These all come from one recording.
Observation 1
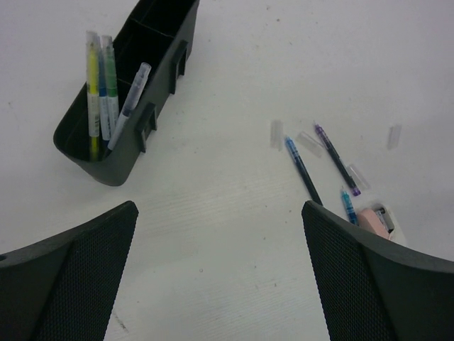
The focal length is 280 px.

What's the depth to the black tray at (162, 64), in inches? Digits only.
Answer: 10.7
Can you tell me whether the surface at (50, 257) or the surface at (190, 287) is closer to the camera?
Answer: surface at (50, 257)
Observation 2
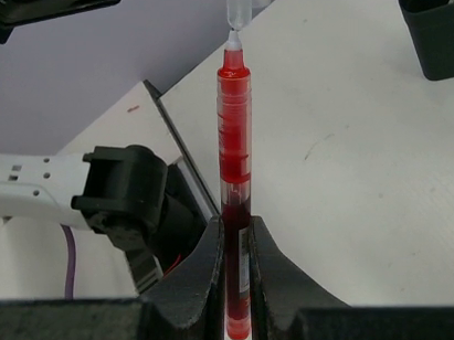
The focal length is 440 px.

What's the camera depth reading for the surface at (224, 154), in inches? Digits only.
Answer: 5.0
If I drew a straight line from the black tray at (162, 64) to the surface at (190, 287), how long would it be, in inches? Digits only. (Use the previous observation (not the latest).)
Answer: 9.5
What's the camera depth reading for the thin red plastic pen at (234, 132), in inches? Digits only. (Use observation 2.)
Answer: 4.8
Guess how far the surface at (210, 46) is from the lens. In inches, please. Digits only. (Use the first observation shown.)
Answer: 16.0
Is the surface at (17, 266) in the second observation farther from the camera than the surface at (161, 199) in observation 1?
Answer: Yes.
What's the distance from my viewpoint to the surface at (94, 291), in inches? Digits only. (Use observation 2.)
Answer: 21.3
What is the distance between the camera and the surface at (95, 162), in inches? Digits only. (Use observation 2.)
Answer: 16.1
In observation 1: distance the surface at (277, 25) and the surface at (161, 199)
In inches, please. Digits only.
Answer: 13.2
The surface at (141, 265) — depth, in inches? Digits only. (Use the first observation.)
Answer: 12.1
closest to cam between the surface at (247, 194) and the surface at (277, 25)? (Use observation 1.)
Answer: surface at (247, 194)
